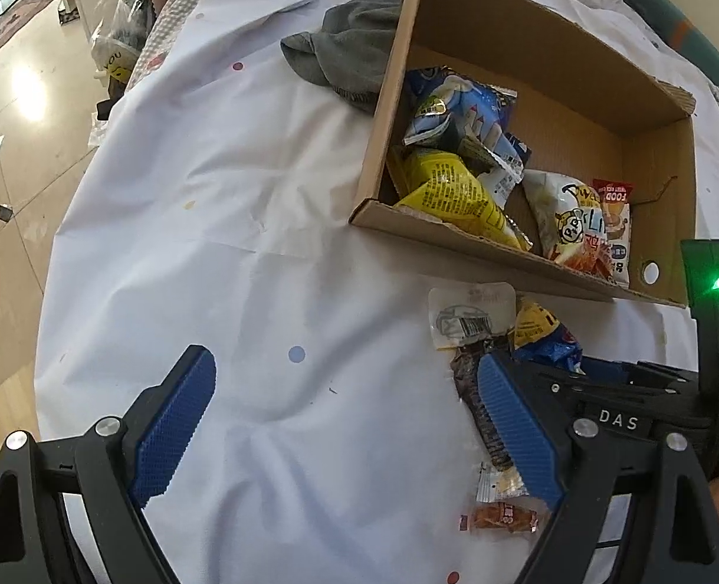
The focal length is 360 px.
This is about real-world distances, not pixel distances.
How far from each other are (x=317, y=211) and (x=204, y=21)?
26.2 centimetres

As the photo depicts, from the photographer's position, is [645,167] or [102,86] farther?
[102,86]

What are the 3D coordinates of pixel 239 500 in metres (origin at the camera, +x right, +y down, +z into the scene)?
(-0.062, 0.114, 0.165)

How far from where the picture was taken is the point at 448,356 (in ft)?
0.790

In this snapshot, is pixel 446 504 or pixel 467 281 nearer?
pixel 446 504

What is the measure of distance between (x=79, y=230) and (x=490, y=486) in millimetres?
343

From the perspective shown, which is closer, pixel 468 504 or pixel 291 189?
pixel 468 504

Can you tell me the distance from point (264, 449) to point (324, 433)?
0.037 metres

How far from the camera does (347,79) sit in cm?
26.8

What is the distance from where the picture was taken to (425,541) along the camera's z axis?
19.0cm

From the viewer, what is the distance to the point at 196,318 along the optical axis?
0.684 feet

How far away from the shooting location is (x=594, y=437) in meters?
0.067

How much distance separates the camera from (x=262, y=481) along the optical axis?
0.591 feet

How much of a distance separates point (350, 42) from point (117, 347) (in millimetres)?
318

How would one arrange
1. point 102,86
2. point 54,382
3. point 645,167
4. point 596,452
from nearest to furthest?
point 596,452
point 54,382
point 645,167
point 102,86

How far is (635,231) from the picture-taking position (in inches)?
10.99

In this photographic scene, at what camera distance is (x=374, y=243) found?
0.840 ft

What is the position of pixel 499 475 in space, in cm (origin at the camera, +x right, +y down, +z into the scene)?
(9.3, 12.4, 20.7)

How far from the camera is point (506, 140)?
0.210 m

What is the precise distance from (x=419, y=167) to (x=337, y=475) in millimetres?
199

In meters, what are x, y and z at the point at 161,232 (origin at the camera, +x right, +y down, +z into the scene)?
(-0.139, -0.039, 0.226)

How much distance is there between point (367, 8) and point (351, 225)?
26.0 cm

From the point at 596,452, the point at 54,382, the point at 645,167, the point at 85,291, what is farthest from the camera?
the point at 645,167
